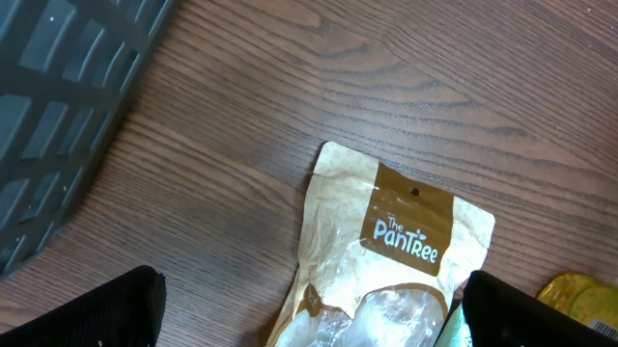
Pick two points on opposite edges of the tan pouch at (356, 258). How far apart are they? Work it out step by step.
Actual span ~ 12.5 cm
Edges: (299, 243), (459, 286)
Apparent span = sqrt((459 - 299)**2 + (286 - 243)**2) = 166 px
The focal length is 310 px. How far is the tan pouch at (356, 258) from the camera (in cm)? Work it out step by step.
Depth = focal length * actual span / apparent span = 310 * 12.5 / 166 = 23.3 cm
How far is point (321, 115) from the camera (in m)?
0.234
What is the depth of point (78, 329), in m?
0.064
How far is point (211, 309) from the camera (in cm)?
23.9
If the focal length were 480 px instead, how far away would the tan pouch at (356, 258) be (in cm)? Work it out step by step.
Depth = focal length * actual span / apparent span = 480 * 12.5 / 166 = 36.1 cm
